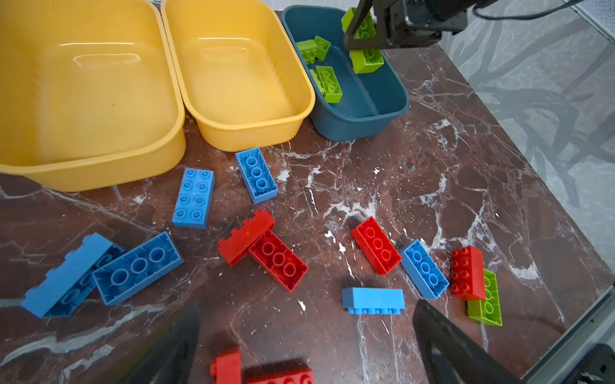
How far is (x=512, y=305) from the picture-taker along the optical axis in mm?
321

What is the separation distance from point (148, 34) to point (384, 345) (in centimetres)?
50.4

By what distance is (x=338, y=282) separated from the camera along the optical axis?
269 millimetres

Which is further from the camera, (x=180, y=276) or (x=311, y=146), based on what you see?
(x=311, y=146)

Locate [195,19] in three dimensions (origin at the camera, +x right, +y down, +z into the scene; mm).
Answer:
(-174, -253, 340)

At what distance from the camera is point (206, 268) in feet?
0.78

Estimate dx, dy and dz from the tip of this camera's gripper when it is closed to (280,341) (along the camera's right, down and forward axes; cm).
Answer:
(-2.7, 9.8, 13.4)

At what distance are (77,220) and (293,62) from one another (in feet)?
1.04

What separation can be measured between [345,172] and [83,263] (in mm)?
309

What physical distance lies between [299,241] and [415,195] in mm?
214

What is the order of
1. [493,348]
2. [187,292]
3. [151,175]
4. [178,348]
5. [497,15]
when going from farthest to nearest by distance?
[497,15] → [493,348] → [151,175] → [187,292] → [178,348]

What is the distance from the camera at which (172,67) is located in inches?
9.87

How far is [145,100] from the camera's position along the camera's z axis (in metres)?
0.29

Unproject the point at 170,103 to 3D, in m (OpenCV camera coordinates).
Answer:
(-0.189, -0.114, 0.300)

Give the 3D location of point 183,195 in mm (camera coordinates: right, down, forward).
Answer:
(-137, 5, 239)

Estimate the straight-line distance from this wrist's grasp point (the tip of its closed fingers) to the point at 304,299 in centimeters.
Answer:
17.0

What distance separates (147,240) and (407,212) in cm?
34.8

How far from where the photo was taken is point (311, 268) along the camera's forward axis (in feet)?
0.87

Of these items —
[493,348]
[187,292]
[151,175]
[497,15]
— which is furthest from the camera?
[497,15]

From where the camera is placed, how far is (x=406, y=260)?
0.28 m

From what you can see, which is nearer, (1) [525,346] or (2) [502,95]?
(1) [525,346]

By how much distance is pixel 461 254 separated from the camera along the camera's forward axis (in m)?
0.31

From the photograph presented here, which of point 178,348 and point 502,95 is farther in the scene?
point 502,95

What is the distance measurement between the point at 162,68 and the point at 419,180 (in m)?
0.44

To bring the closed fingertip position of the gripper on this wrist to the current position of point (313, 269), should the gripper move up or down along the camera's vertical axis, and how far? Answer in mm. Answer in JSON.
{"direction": "down", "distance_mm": 40}

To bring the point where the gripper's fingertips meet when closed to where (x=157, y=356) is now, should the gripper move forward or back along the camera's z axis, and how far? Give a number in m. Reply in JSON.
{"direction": "back", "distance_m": 0.025}

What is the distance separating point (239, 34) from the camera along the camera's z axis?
1.251 ft
